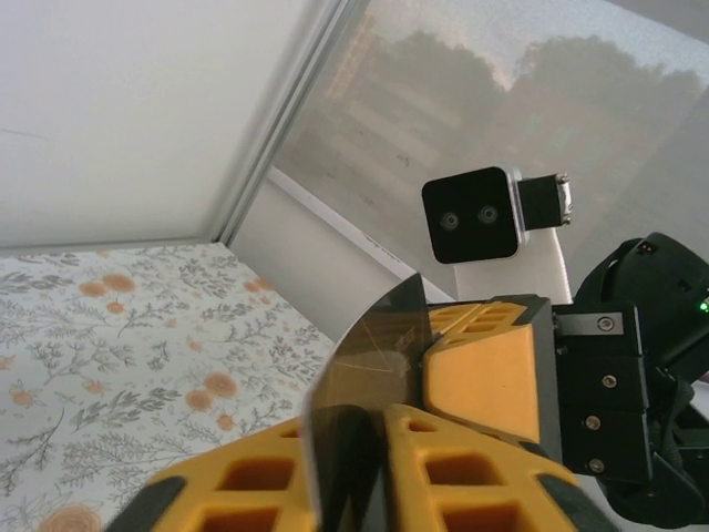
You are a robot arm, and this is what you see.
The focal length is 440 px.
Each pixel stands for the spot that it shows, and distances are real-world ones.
* **the spot at pixel (43,325) to the spot at pixel (647,514) dist:** 54 cm
* **the spot at pixel (620,459) to the spot at pixel (556,201) dist:** 10 cm
* **the spot at pixel (136,464) to the spot at pixel (329,197) dist:** 58 cm
* **the spot at pixel (329,197)/the spot at pixel (556,201) farther from lens:** The spot at pixel (329,197)
* **estimated depth of the spot at pixel (620,459):** 16 cm
